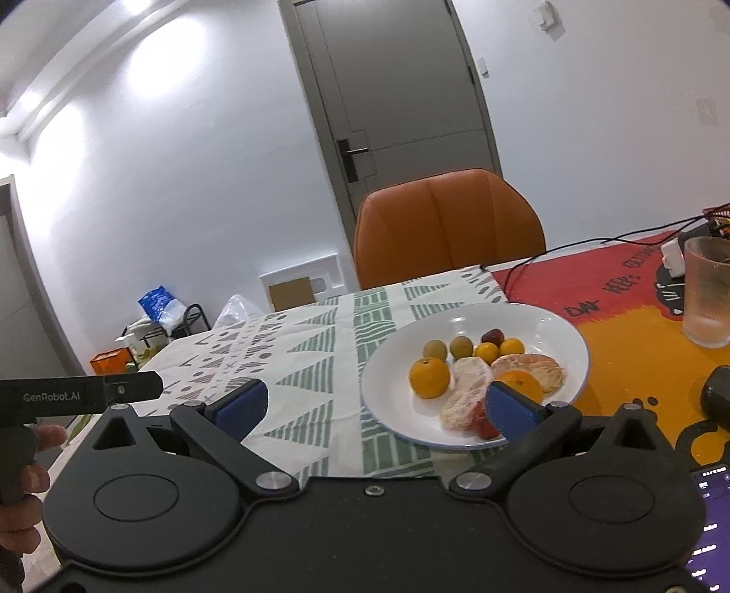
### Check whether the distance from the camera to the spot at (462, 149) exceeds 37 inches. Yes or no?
Yes

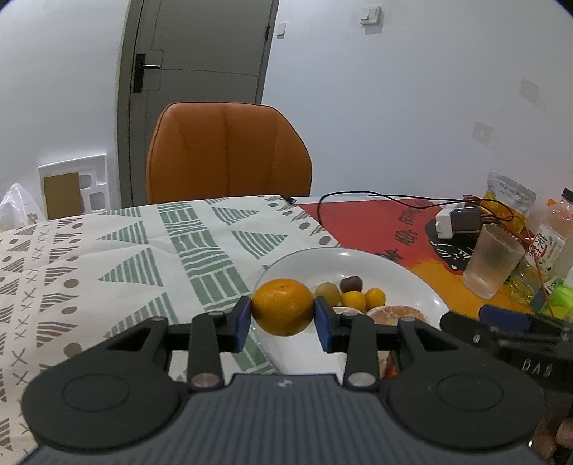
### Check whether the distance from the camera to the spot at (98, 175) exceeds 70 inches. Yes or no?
No

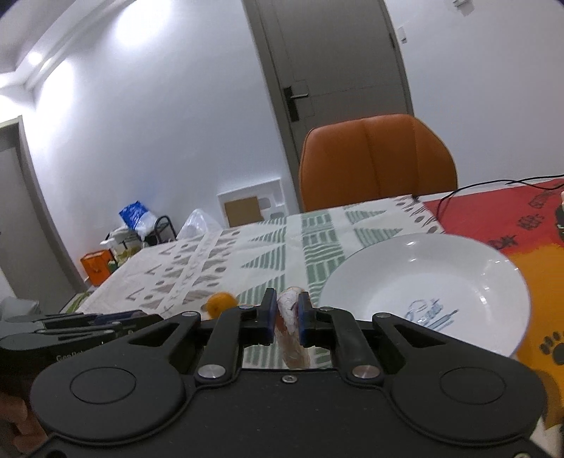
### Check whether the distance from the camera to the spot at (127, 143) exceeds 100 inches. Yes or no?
No

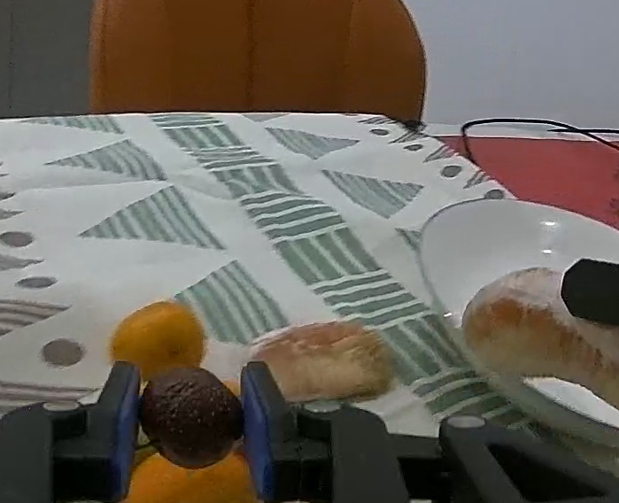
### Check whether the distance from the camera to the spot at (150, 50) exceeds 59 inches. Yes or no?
No

